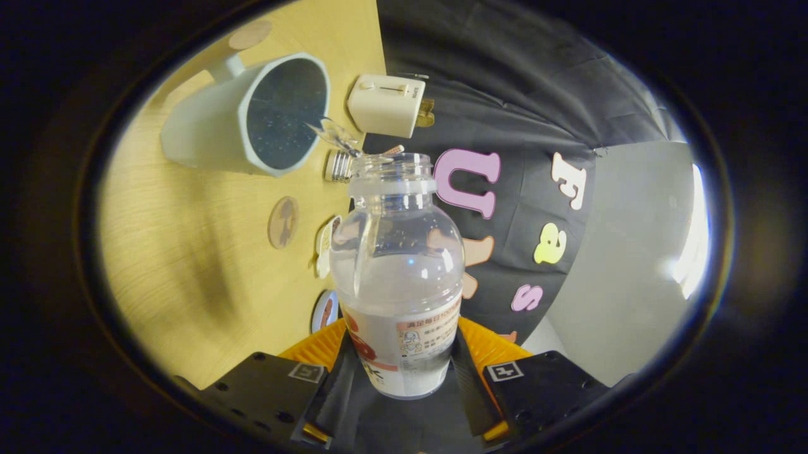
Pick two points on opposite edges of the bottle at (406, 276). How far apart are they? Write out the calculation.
True size ≈ 6.0 cm
Edges: (333, 276), (462, 276)
Apparent size = 462 - 333 = 129 px
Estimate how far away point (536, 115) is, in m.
0.723
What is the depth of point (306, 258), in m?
0.371
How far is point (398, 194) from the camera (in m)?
0.085
